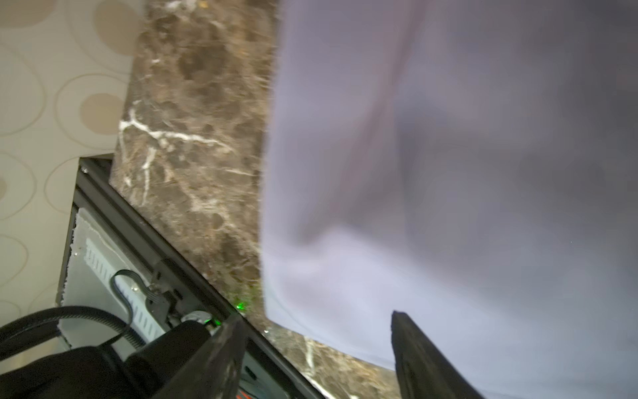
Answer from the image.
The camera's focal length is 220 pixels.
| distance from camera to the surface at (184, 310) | 24.3 centimetres |
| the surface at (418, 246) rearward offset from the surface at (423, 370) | 8.6 centimetres |
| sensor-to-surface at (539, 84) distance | 12.3 centimetres |
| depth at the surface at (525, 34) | 12.4 centimetres |
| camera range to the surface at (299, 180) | 18.8 centimetres |
